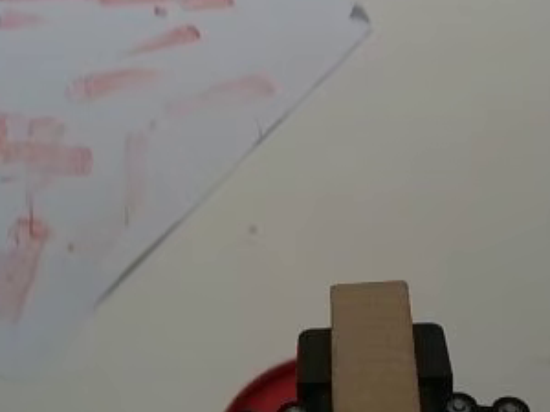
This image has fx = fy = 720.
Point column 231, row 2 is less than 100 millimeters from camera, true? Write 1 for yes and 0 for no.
0
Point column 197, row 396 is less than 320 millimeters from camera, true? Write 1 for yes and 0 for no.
1
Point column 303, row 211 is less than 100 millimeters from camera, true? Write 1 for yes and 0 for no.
0
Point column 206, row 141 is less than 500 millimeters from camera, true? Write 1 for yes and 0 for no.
1
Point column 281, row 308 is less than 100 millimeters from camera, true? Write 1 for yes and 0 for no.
0
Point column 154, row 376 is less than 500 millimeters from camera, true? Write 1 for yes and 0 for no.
1
